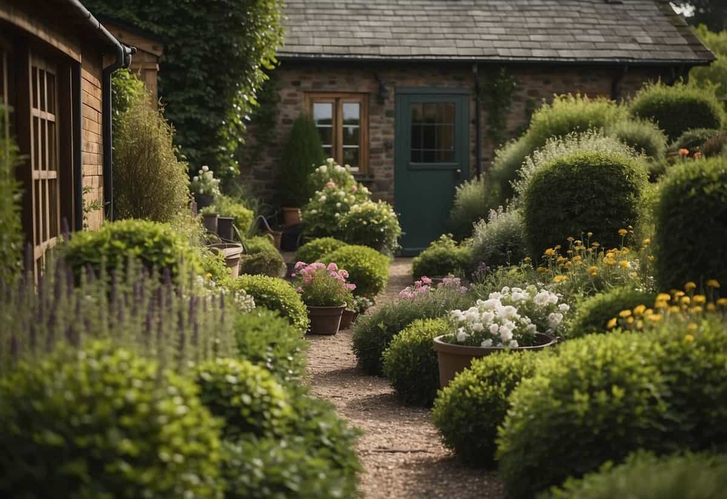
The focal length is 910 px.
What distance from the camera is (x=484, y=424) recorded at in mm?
4824

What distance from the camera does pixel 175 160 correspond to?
30.0 feet

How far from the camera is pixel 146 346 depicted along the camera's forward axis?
367cm

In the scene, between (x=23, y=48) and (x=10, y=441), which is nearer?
(x=10, y=441)

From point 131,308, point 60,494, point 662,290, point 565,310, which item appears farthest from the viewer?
point 565,310

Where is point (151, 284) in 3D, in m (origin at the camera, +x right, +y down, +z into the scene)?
(-1.05, 0.17, 4.52)

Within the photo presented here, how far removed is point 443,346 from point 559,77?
1136 centimetres

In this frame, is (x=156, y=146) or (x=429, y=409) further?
(x=156, y=146)

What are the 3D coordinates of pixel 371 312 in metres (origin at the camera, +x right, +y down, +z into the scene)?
(0.08, 0.69, 9.96)

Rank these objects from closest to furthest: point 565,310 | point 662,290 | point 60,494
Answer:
point 60,494, point 662,290, point 565,310

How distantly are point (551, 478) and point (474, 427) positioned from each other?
1.02 meters

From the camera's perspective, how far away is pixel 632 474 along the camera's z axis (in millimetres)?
3199

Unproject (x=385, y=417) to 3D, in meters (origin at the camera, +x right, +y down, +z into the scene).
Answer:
(0.14, 1.11, 6.06)

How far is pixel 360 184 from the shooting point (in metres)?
15.0

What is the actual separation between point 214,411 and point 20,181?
1855mm

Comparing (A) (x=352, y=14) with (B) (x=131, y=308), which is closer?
(B) (x=131, y=308)

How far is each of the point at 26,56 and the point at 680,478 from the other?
13.6ft

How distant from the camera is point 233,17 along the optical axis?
13.3 meters

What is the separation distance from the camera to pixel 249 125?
1570 cm

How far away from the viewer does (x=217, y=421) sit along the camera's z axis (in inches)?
123

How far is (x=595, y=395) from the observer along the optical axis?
3.77m

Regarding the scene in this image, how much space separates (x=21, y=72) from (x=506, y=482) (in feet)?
11.4

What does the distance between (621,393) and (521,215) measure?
224 inches
